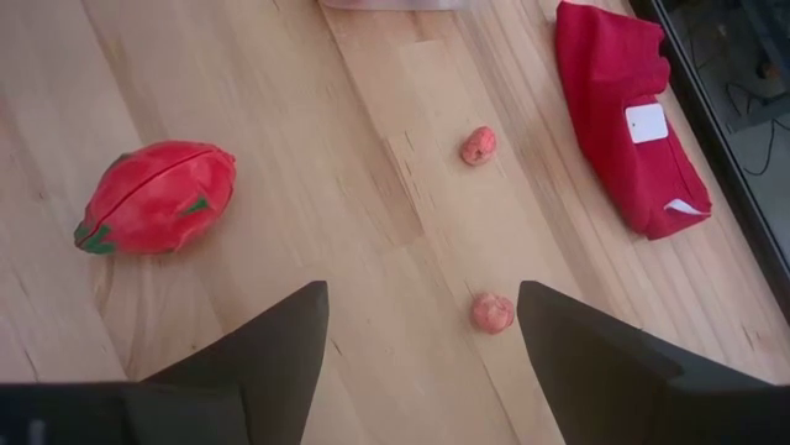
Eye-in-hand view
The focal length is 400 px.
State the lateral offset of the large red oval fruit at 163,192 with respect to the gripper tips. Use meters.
left 0.109m
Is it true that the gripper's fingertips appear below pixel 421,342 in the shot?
no
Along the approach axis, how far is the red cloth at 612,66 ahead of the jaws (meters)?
0.284m
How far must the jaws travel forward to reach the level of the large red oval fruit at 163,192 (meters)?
0.070m
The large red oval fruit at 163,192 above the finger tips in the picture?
yes
